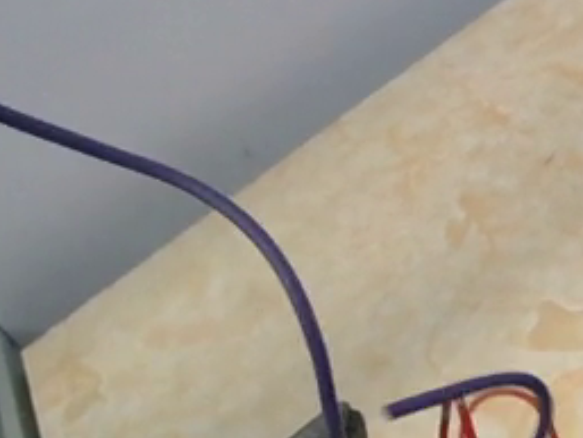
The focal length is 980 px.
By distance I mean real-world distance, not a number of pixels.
The Euclidean distance from point (41, 400) to point (139, 78) measures 23 cm.
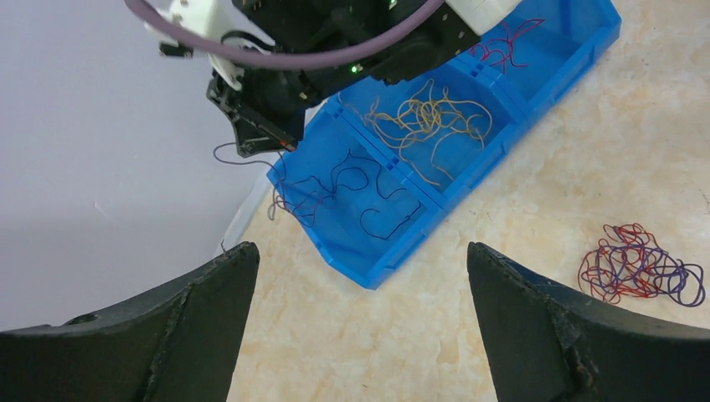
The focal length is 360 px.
The Euclidean distance from point (517, 161) to point (269, 24) measures 38 cm.
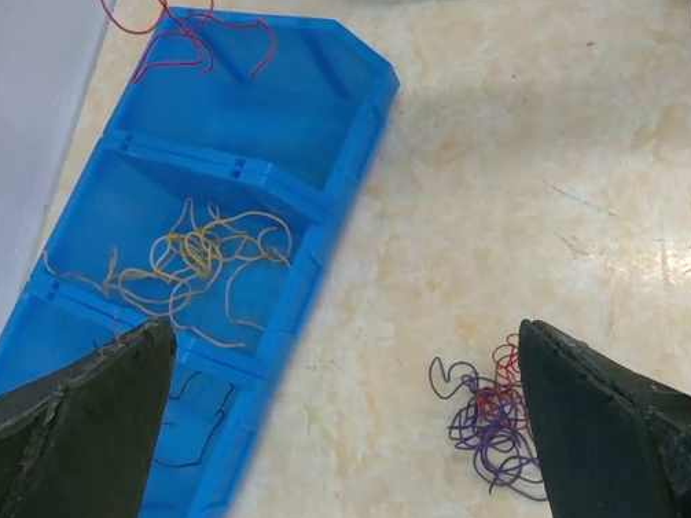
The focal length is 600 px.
The Euclidean distance from point (264, 92) to point (535, 242) measures 34 cm.
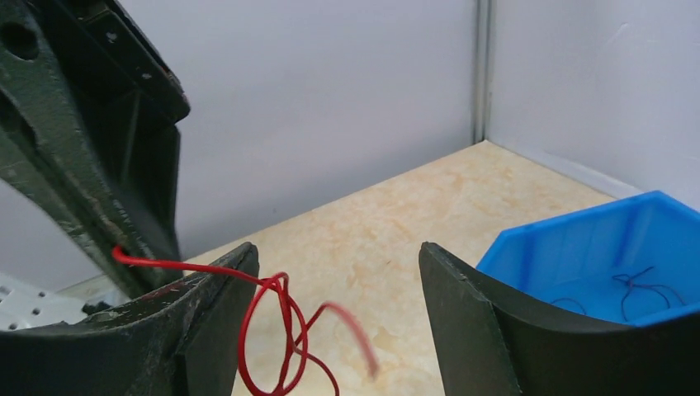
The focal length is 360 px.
The Euclidean distance from point (348, 17) to point (678, 62) measures 49 cm.
